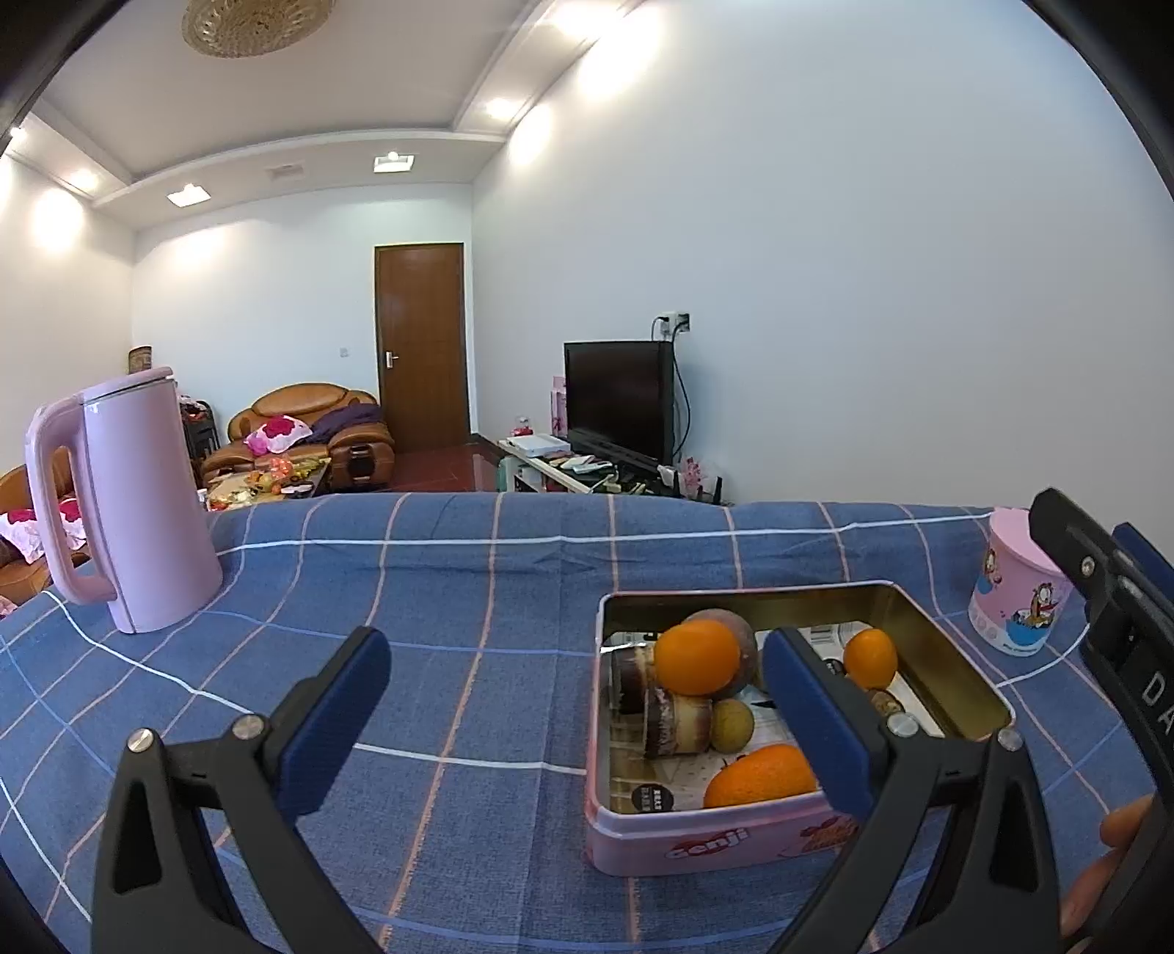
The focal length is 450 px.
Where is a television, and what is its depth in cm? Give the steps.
Location: (621, 395)
Edge pixels: (618, 341), (622, 463)
Size in pixels = sqrt((622 - 618)^2 + (463 - 341)^2) = 122 px
Physical size: about 48.2 cm
Depth = focal length * physical size / size in pixels = 450 * 48.2 / 122 = 177.8 cm
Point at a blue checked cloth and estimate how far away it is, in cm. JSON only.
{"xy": [446, 829], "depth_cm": 14.8}
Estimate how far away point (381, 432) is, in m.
3.079
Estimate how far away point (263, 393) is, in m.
3.279
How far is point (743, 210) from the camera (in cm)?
117.1
